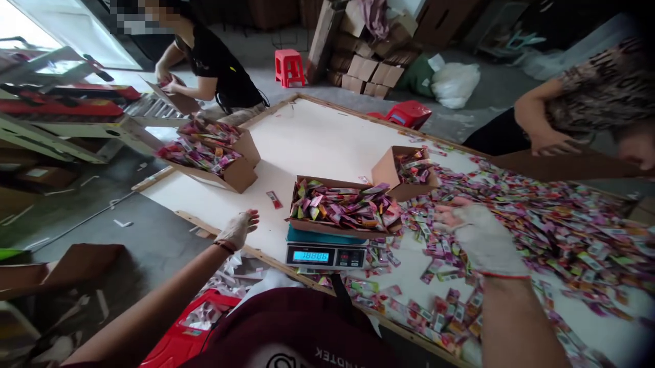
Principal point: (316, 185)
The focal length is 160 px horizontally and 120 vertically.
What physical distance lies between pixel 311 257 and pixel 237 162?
0.504 meters

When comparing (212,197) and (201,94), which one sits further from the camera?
(201,94)

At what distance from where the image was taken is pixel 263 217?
2.183 feet

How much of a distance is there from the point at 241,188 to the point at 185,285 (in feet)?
1.557

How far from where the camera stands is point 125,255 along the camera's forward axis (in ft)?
4.017

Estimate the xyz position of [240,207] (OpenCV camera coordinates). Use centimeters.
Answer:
(-31.3, 12.0, 65.9)

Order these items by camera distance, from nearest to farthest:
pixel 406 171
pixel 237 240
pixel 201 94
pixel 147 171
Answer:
pixel 237 240 < pixel 406 171 < pixel 201 94 < pixel 147 171

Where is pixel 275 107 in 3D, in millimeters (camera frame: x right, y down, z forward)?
(-274, -674, 1051)

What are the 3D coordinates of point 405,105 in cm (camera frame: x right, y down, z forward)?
(79.8, -96.0, 144.9)

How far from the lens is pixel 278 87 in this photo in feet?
7.401

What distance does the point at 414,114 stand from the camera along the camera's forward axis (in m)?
1.383

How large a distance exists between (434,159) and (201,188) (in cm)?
124.2

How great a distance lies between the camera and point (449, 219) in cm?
27.1

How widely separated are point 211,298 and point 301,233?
105.3 cm

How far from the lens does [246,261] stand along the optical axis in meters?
1.140

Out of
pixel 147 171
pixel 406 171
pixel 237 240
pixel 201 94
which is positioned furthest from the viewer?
pixel 147 171

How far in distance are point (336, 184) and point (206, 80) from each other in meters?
0.990

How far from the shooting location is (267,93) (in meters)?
2.081

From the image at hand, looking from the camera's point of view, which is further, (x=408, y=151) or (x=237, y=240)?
(x=408, y=151)

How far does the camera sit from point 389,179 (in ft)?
1.962

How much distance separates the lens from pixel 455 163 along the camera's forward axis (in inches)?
37.31

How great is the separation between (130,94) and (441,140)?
6.735ft

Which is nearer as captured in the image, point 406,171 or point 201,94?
point 406,171
